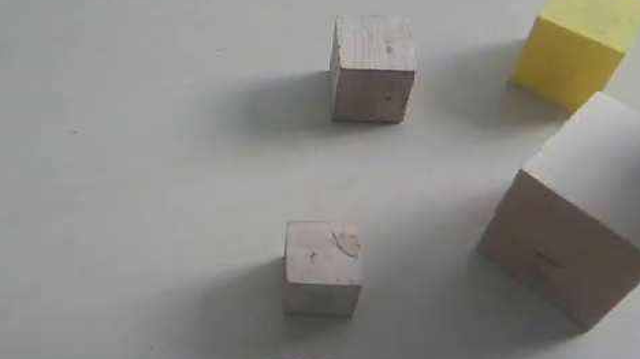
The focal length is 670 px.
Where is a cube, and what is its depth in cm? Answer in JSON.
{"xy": [584, 30], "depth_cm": 43.1}
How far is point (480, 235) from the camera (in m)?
0.42
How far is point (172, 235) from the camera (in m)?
0.40
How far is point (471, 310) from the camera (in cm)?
38.8
